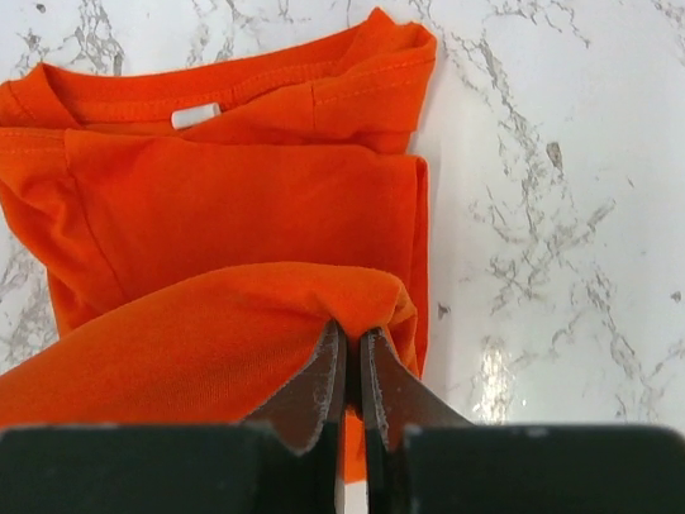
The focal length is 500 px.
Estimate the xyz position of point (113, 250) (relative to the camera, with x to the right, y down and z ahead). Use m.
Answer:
(-0.122, -0.004, 0.268)

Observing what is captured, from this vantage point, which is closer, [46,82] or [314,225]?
[314,225]

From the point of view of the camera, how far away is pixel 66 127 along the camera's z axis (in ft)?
0.92

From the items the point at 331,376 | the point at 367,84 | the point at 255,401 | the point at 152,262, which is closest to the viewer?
the point at 331,376

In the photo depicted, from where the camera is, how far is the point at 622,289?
9.79 inches

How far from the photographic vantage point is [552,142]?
257 millimetres

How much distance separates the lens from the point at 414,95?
24.9 cm

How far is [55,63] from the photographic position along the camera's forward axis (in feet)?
0.97

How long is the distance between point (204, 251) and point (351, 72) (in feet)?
0.39

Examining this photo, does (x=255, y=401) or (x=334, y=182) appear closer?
(x=255, y=401)

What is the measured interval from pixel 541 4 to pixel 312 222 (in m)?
0.17

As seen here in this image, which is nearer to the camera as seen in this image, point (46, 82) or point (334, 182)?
point (334, 182)

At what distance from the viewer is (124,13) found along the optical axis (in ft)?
0.96

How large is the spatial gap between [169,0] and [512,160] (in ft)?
0.71

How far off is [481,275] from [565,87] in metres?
0.11

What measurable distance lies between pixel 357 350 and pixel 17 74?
0.29m

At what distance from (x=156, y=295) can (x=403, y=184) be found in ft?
0.44

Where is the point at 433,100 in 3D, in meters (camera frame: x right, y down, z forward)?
(0.050, -0.085, 0.267)

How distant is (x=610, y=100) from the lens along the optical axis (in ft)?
0.84

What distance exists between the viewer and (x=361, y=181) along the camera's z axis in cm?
25.0

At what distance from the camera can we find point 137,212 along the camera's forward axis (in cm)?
26.9

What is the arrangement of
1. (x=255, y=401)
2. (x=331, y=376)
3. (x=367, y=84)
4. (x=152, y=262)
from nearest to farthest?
(x=331, y=376), (x=255, y=401), (x=367, y=84), (x=152, y=262)

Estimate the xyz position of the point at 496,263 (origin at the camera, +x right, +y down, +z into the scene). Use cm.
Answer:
(8.2, 0.4, 25.8)
